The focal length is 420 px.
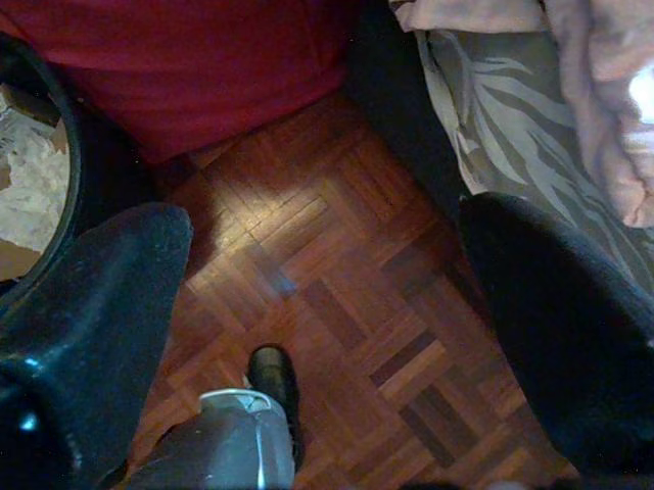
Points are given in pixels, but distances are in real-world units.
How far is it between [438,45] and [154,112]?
1.080 ft

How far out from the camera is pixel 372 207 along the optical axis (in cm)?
63.9

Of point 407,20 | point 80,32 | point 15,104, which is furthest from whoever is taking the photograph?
point 15,104

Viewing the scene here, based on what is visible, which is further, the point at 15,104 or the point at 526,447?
the point at 526,447

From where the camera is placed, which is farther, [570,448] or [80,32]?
[80,32]

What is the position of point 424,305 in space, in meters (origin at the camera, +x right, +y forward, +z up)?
(0.153, 0.640, -0.103)

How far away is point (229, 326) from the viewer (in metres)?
0.639

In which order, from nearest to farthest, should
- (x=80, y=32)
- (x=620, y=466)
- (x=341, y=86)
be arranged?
1. (x=620, y=466)
2. (x=80, y=32)
3. (x=341, y=86)

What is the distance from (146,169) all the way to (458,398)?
586 mm

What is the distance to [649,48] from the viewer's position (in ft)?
0.681

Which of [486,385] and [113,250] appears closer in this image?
[113,250]

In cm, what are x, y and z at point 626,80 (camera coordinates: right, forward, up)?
(15.8, 21.6, 8.4)

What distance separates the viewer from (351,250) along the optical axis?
2.097 feet

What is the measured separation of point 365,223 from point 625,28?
0.452 metres

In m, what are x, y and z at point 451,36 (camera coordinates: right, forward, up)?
(0.105, 0.344, 0.171)

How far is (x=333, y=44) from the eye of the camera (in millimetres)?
559

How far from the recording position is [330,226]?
0.639 m

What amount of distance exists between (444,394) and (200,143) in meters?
0.535

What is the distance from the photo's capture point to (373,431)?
0.641 meters

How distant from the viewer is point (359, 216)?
0.639m

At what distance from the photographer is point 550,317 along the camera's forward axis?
71mm

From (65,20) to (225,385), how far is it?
50.9 centimetres

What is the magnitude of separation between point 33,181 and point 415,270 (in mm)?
521
